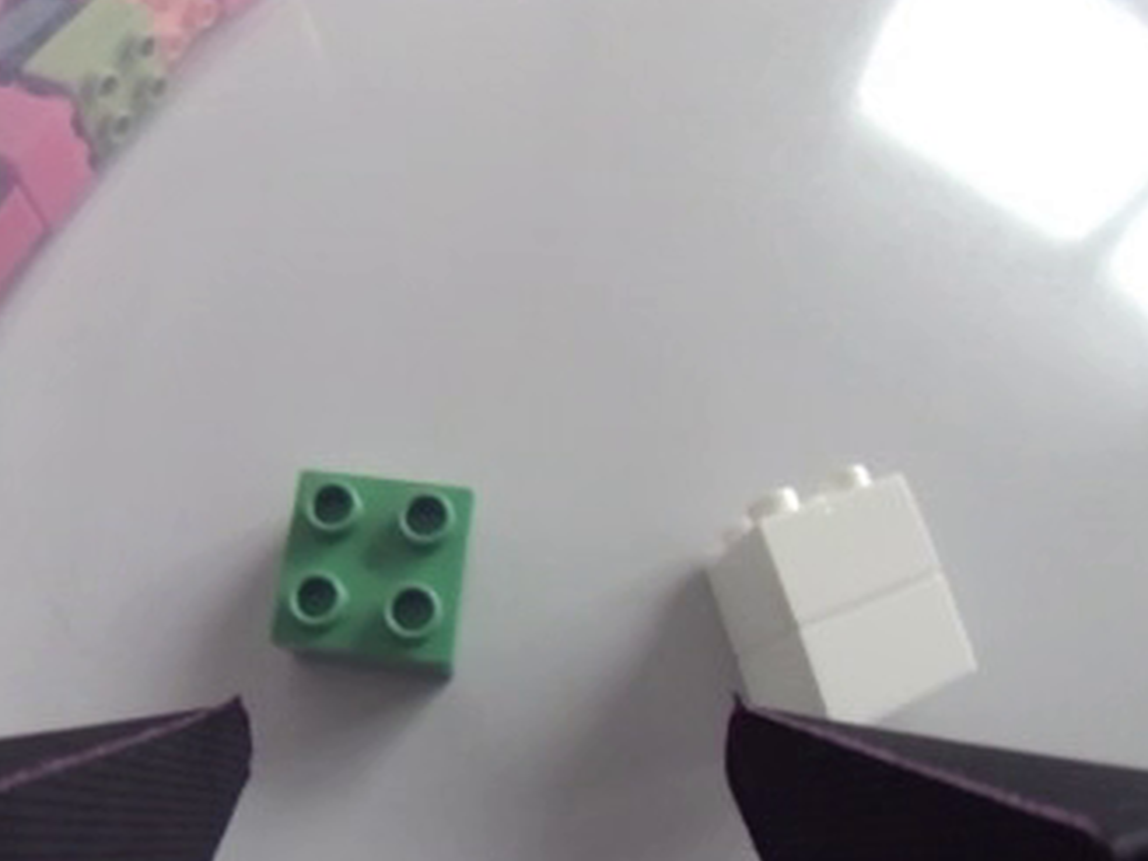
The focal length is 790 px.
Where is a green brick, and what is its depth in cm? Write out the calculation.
Position in the image: (372, 575)
Endpoints: (360, 664), (385, 480)
Span in the image = sqrt((385 - 360)**2 + (664 - 480)**2) = 186 px
Actual span ~ 3.2 cm
Distance = focal length * actual span / span in the image = 790 * 3.2 / 186 = 13.6 cm
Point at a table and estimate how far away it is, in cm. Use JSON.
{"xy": [554, 264], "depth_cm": 17.4}
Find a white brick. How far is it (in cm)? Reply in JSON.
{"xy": [841, 603], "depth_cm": 12.1}
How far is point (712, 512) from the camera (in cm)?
15.8
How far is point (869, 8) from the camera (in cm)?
21.6
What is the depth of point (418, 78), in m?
0.193
